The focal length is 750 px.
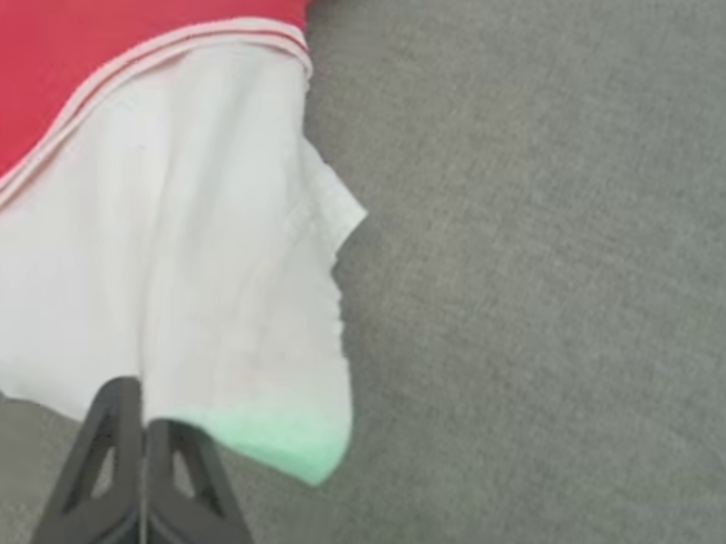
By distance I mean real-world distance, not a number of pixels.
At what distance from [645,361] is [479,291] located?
1.93 inches

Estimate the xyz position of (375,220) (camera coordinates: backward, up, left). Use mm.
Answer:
(-253, 16, -3)

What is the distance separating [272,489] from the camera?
0.210 m

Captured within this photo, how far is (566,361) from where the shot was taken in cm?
24.4

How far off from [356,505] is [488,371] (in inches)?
2.21

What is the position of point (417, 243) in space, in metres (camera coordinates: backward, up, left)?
(-0.253, 0.009, -0.016)

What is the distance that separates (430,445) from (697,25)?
0.687 ft

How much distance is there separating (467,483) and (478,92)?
0.139 m

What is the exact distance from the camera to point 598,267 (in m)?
0.262

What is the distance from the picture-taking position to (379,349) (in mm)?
234

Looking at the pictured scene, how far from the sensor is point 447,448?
0.739ft

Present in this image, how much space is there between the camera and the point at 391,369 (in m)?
0.232

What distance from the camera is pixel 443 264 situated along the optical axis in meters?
0.251

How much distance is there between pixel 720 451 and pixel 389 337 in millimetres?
93

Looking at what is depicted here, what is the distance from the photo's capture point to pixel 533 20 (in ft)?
1.037

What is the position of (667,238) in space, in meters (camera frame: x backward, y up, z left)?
(-0.273, 0.010, -0.091)

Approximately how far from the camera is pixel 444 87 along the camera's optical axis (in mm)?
287
